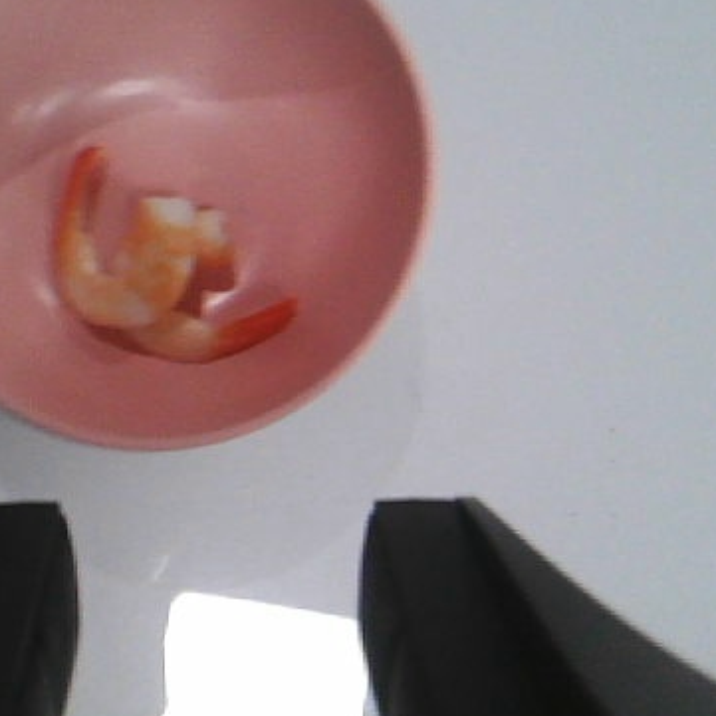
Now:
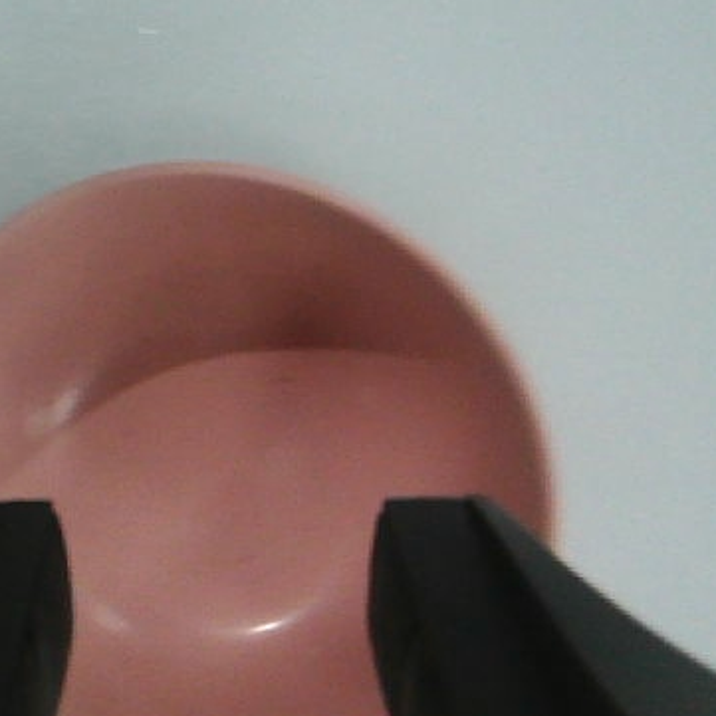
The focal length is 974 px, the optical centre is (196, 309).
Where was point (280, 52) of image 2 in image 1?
out of view
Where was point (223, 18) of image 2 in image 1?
out of view
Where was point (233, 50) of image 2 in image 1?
out of view
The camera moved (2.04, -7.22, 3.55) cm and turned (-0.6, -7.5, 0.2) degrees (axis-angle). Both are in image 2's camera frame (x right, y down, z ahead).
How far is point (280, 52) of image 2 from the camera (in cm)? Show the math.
Same point in image 1: out of view, so can't triangulate
Estimated depth: about 25.6 cm
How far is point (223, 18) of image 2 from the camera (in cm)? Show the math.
Same point in image 1: out of view, so can't triangulate
Estimated depth: about 25.8 cm
